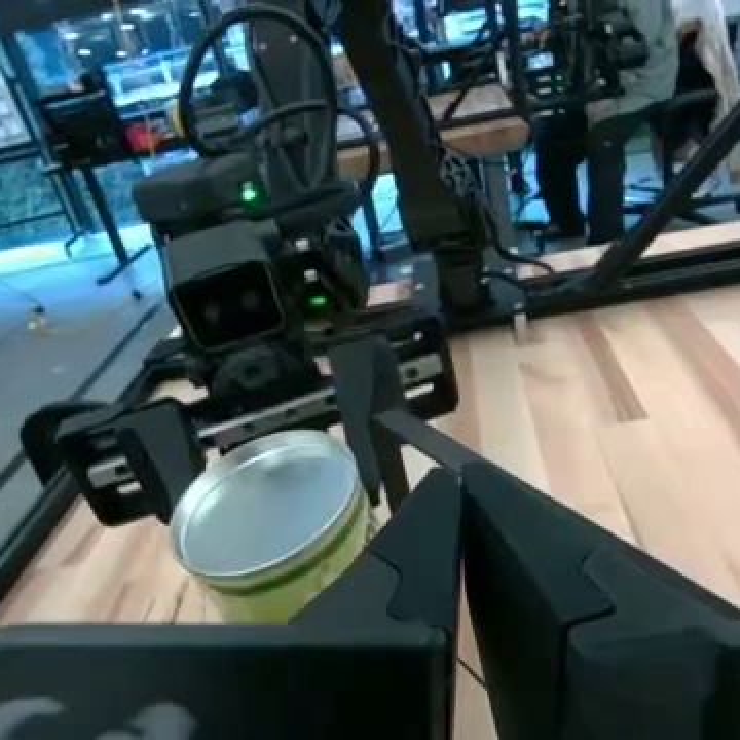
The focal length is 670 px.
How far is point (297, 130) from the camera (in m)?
0.430
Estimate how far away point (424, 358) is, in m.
0.321
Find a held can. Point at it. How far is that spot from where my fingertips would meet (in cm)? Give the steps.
Where the fingertips would meet: pixel (454, 493), depth ≈ 11.0 cm
Held can: pixel (274, 527), depth ≈ 21.9 cm
Forward = object depth − fingertip depth = 21.9 − 11.0 = 10.9 cm
Right of the fingertips ≈ -4.9 cm
Down from the fingertips ≈ 3.0 cm
Total distance = √(forward² + right² + down²) = √(10.9² + (-4.9)² + 3.0²) = 12.3 cm
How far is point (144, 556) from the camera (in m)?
0.497
